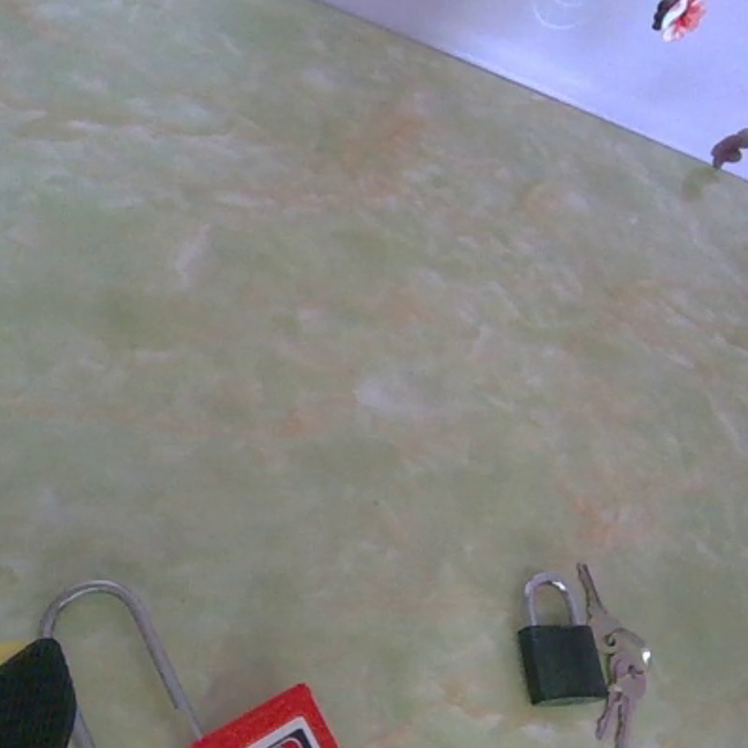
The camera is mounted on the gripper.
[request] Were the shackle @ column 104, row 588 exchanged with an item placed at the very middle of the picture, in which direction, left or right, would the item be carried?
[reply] Left.
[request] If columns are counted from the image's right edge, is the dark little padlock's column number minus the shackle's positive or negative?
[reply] Negative.
